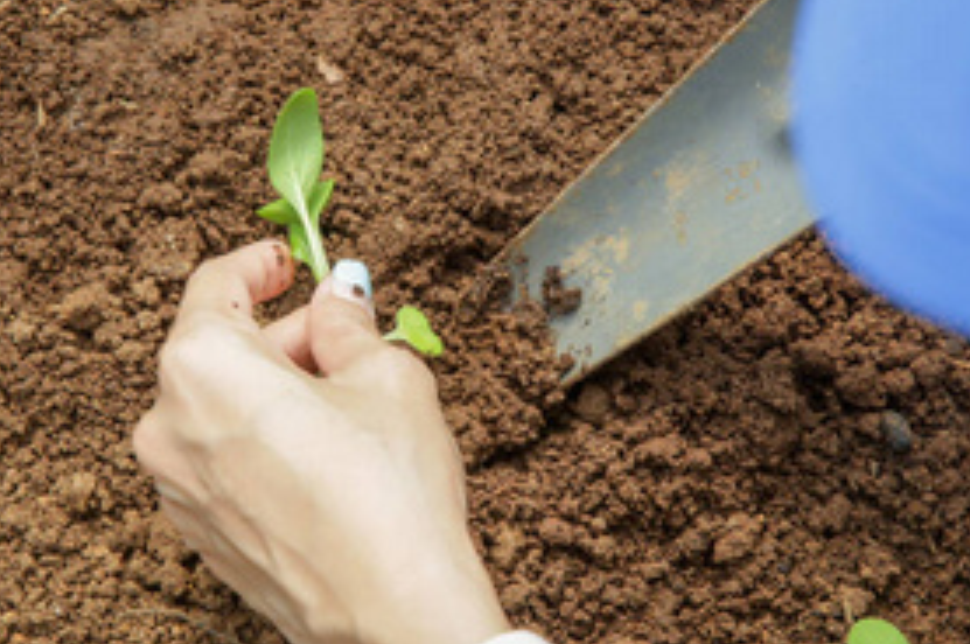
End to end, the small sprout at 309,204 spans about 0.098 metres.
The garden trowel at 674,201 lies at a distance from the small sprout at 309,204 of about 0.129 metres.
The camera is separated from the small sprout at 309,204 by 0.601 metres.
